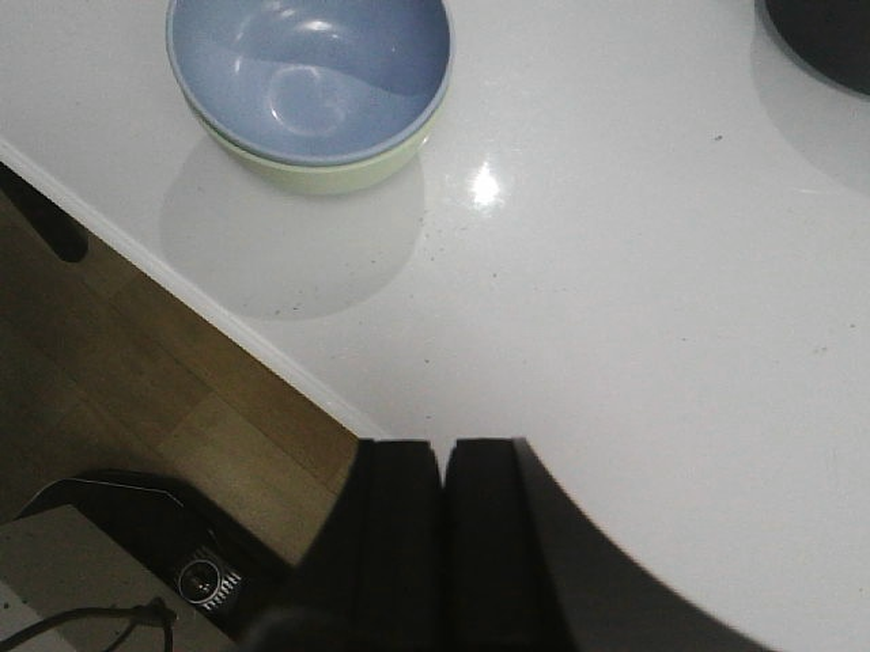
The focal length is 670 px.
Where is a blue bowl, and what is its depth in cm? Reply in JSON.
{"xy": [306, 82], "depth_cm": 37.3}
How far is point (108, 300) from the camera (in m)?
1.238
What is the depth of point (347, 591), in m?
0.076
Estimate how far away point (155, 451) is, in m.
1.151
